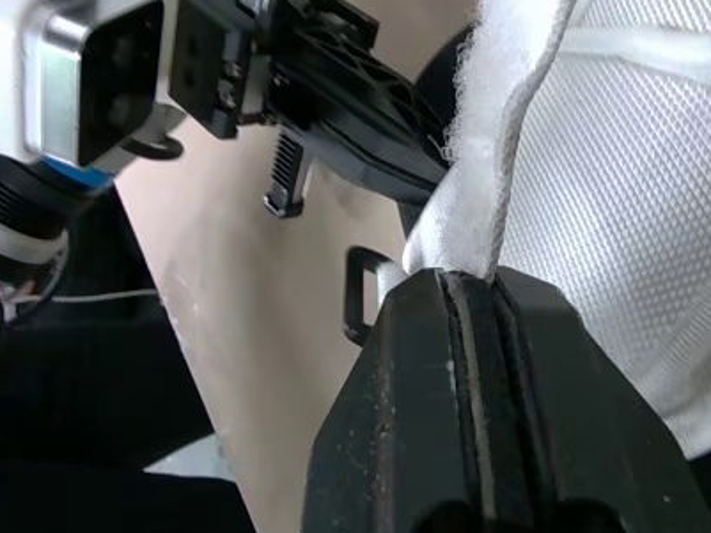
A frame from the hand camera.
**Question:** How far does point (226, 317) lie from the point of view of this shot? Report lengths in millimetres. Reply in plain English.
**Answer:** Measured from the camera, point (226, 317) is 353 millimetres away.

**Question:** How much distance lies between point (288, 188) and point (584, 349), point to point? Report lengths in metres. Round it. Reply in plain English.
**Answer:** A string stretched from point (288, 188) to point (584, 349) would measure 0.19 metres.

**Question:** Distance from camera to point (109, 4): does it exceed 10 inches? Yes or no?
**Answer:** no

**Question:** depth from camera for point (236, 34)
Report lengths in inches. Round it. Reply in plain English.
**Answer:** Relative to the camera, point (236, 34) sits at a depth of 8 inches.

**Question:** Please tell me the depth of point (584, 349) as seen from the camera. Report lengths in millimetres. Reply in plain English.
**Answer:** Point (584, 349) is at a depth of 70 millimetres.

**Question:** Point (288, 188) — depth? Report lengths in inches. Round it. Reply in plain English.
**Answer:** Point (288, 188) sits 10 inches from the camera.

